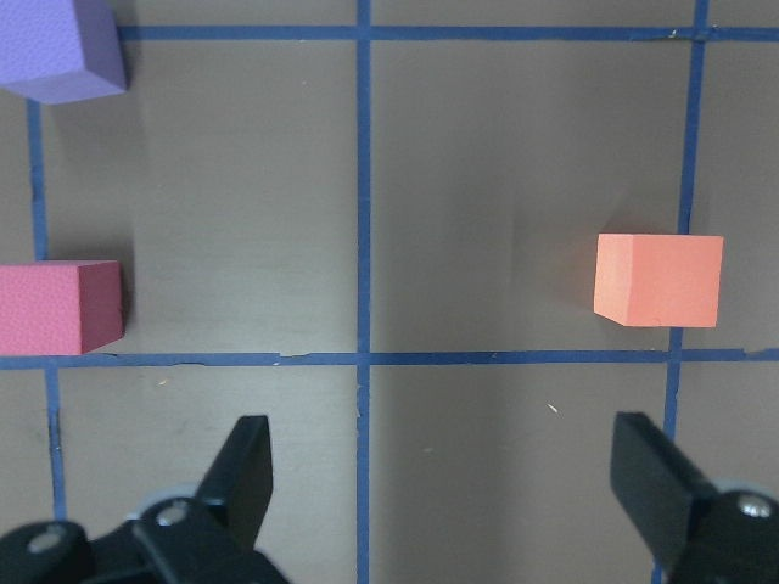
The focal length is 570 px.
Operator: If image x increased to the left instead, would the x of the orange block at column 655, row 280 minus the x of the purple block at column 61, row 57 be positive or negative?
Robot: negative
Operator: If the orange block at column 655, row 280 and the pinkish-red block at column 61, row 307 were packed into a tray keeping their left-to-right order from the photo, which end would the orange block at column 655, row 280 go in, right or left?
Robot: right
Operator: After applying np.flipud to the image, which would appear lower, the orange block at column 655, row 280 or the purple block at column 61, row 57?
Robot: the purple block
